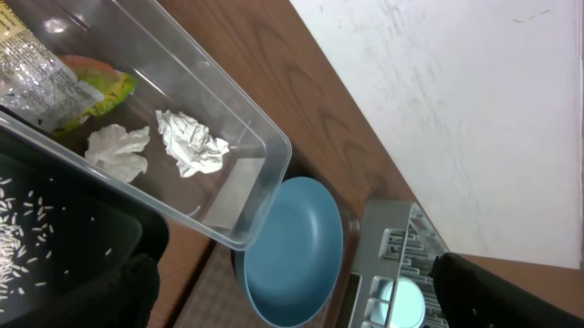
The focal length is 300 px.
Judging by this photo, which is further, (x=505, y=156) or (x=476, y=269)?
(x=505, y=156)

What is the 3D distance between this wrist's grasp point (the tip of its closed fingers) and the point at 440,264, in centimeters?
4.6

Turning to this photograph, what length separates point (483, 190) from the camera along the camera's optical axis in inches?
28.83

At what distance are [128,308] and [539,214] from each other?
926 millimetres

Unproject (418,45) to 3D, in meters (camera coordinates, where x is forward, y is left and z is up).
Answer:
(0.481, -0.202, 0.196)

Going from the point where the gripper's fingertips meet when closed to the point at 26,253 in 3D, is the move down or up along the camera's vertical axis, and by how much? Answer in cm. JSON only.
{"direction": "down", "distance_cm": 3.8}

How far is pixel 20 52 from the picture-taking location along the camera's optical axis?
214 mm

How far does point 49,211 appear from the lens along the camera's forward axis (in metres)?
0.249

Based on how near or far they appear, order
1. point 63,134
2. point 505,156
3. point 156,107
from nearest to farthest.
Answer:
point 63,134 < point 156,107 < point 505,156

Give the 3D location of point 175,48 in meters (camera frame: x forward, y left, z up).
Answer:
(0.262, 0.106, 0.103)

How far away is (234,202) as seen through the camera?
33.4 cm

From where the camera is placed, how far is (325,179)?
54.4cm

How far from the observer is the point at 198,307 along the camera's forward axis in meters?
0.344

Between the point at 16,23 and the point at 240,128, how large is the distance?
7.71 inches

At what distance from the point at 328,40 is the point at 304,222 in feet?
1.071

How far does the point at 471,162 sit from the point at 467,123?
129 millimetres

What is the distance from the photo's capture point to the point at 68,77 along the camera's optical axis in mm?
233

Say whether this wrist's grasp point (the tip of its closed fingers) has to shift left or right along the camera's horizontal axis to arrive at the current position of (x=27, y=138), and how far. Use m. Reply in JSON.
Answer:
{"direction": "left", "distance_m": 0.182}

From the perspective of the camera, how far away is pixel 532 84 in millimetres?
465

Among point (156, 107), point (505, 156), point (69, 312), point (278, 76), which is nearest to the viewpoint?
point (69, 312)

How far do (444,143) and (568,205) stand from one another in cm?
32.4

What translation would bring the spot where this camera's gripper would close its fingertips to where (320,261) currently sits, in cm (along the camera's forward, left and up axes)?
(39.2, -4.4, -12.6)

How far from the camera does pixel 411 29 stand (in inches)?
18.24

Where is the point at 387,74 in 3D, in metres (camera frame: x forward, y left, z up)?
(0.548, -0.172, 0.168)

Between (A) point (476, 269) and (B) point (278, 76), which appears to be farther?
(B) point (278, 76)

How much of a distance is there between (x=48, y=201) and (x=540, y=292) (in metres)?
1.211

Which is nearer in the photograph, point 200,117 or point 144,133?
point 144,133
